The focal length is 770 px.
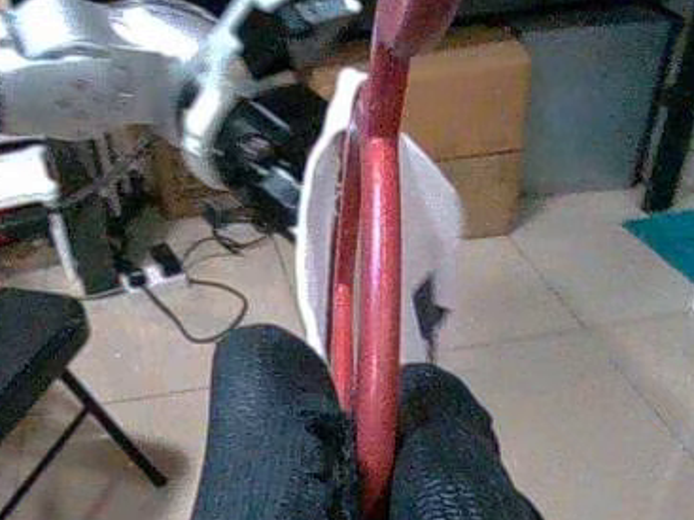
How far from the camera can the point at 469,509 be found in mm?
63

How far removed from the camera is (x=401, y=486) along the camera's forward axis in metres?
0.07

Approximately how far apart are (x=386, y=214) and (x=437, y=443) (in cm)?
2.6

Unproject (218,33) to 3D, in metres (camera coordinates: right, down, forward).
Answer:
(-0.059, -0.101, 0.345)

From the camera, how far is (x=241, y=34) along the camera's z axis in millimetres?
332

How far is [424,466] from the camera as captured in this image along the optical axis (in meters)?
0.07

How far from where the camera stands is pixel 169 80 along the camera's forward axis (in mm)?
373

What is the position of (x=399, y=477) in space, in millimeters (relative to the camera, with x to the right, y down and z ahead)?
(5, 20, 70)

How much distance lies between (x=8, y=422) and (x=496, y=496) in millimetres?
934

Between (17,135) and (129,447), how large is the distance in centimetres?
95.3

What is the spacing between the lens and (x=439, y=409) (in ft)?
0.26

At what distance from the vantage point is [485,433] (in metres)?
0.08

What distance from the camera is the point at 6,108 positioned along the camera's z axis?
34.6 cm

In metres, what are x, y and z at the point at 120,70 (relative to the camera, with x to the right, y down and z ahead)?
(-0.109, -0.090, 0.360)

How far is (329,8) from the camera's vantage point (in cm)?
32.2
